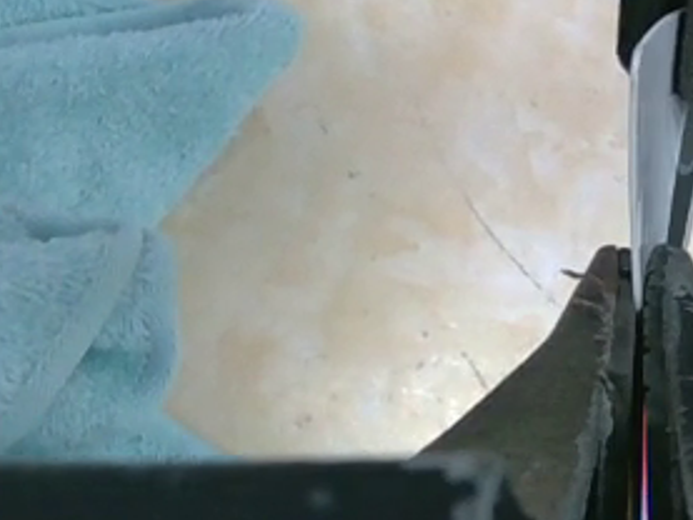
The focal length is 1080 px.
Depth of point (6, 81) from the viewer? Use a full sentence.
From where the picture was taken, point (6, 81) is about 0.287 metres away.
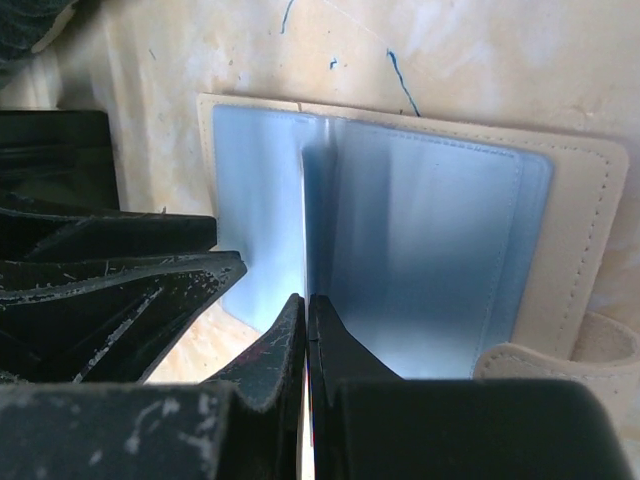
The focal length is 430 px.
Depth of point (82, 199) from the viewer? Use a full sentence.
From where the picture was taken, point (82, 199) is about 0.273 metres away.
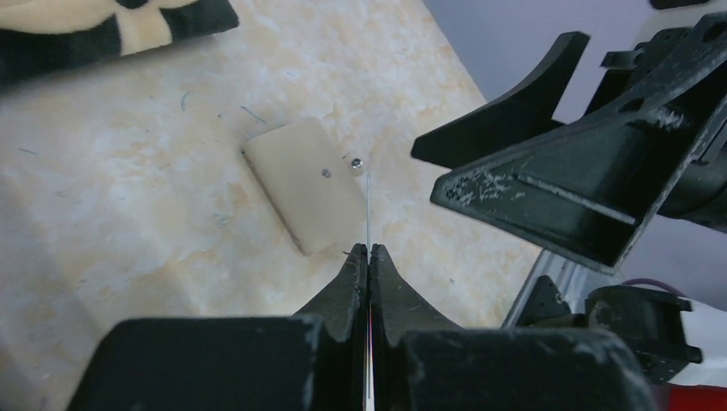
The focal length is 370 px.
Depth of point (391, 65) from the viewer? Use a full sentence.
From where the picture was taken, point (391, 65) is about 0.461 metres away.
